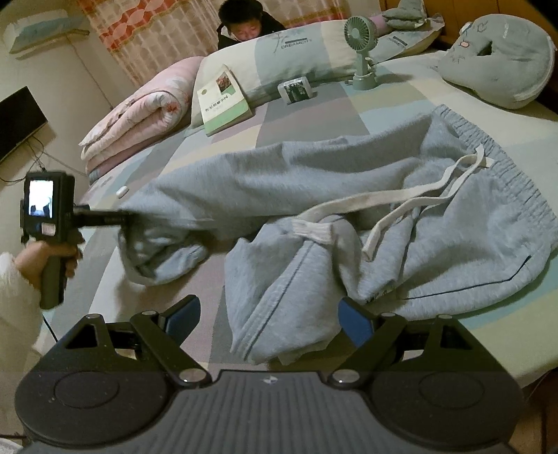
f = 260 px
(1) How far does the point at (266, 414) lie from the point of view of this shot in centimeters? Format: JSON
Solution: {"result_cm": 4.5}
(2) How far does the point at (202, 348) lie from the point of view of this shot in centimeters? Format: JSON
Solution: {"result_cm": 27.6}
(3) How far does the point at (303, 333) lie from the point of view of this shot in centimeters? Format: JSON
Solution: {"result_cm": 18.4}
(4) How far does the point at (283, 51) lie from the point of view of this shot in centimeters? Format: JSON
Solution: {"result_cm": 68.0}
(5) How far does the point at (473, 107) lie from the point of view of this shot in centimeters? Format: JSON
Solution: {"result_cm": 34.6}
(6) How far does the point at (394, 247) lie from the point of view of this shot in centimeters? Format: JSON
Solution: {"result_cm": 21.6}
